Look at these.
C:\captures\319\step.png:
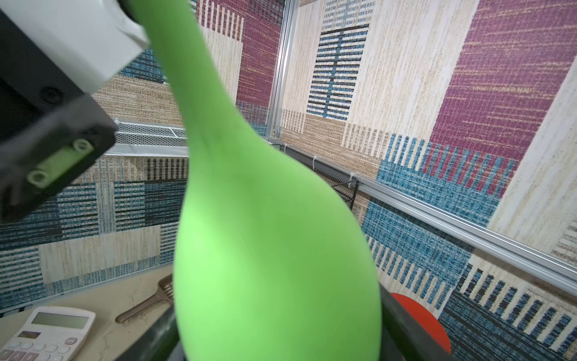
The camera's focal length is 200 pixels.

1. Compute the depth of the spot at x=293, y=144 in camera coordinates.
71.2 centimetres
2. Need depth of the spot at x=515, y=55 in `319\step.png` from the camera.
31.7 centimetres
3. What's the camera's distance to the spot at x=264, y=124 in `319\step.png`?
77.6 centimetres
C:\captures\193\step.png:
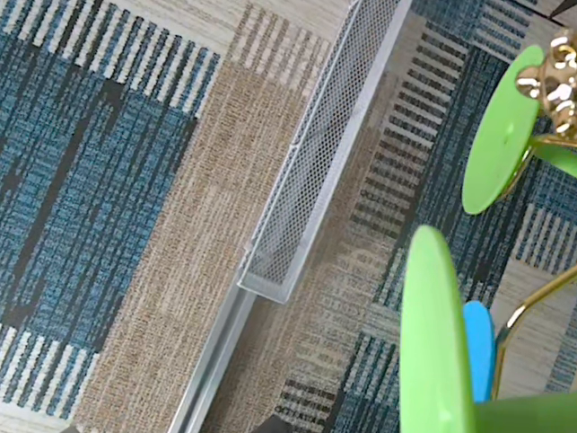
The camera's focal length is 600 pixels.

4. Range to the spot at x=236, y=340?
71.4 centimetres
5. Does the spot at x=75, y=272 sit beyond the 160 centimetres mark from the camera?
No
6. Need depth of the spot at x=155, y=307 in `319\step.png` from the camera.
7.5 centimetres
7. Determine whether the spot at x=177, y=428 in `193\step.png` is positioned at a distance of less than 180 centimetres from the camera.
Yes
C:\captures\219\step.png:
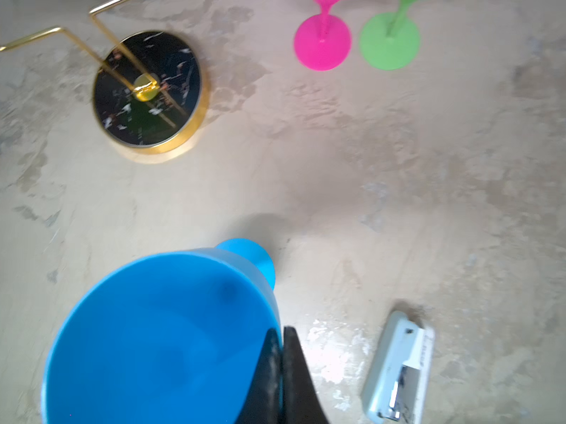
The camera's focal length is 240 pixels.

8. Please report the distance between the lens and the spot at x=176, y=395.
11.2 centimetres
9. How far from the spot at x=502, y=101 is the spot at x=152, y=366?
41.5 centimetres
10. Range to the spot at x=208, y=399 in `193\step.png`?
72.4 centimetres
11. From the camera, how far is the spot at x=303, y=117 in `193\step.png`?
72.1 centimetres
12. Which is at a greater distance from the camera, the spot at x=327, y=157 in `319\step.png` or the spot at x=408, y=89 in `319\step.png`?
The spot at x=327, y=157 in `319\step.png`
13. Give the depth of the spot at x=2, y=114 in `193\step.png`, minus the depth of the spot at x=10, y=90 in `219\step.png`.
37.1 centimetres
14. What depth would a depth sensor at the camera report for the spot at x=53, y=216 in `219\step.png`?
32.2 centimetres
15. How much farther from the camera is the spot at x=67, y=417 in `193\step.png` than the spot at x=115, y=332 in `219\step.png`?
63.8 centimetres
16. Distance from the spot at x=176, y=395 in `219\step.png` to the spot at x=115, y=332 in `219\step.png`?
4.0 centimetres
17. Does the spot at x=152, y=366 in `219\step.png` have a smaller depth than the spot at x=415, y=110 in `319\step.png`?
Yes
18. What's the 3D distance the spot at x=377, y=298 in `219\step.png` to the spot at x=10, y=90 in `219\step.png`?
58.4 centimetres
